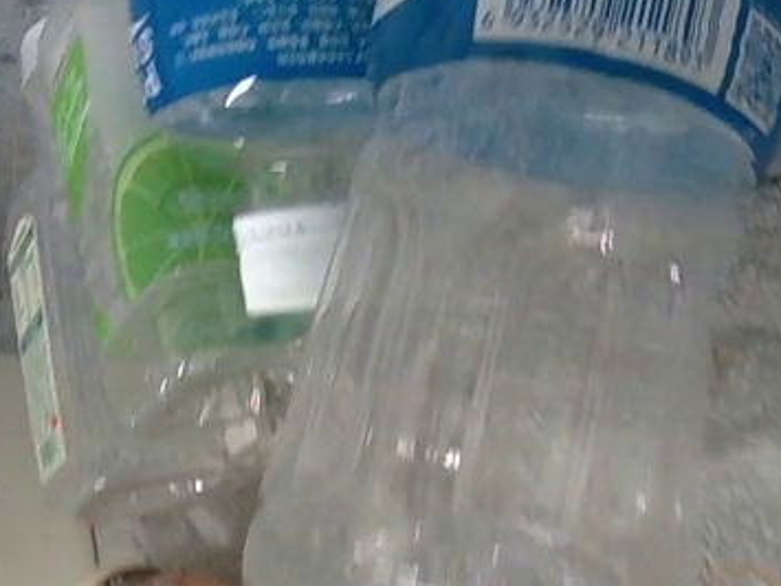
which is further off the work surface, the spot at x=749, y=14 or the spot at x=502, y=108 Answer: spot at x=502, y=108
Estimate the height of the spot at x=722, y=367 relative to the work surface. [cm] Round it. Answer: 0
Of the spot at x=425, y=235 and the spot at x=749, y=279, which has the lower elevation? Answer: spot at x=749, y=279
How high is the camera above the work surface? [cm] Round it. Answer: 13
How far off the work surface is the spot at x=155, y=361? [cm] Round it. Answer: 5
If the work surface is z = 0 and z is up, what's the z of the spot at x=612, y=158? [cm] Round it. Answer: 5
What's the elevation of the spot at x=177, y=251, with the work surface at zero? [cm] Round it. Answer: 5
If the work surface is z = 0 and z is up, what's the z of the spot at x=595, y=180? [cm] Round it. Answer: 5
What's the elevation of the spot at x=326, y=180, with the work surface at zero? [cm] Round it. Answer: 4
